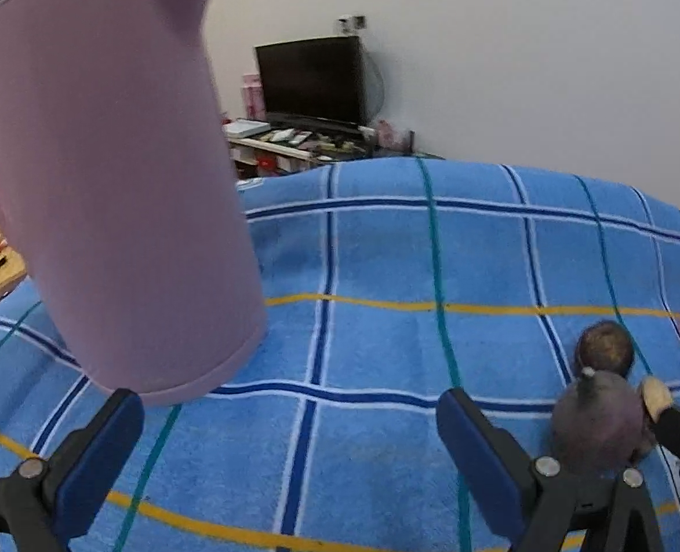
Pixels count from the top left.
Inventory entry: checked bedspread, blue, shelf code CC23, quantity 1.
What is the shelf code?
CC23
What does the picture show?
A gripper is held over a blue checked cloth with a tall lilac container and some small round items on it, with a dark screen against a pale wall behind.
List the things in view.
A lilac container, a blue checked cloth, small round dark items, gripper fingers, a black screen, a cluttered table and a wall socket.
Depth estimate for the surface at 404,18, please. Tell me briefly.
Approximately 1.243 metres.
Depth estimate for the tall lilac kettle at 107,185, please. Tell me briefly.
The tall lilac kettle at 107,185 sits about 0.113 metres away.
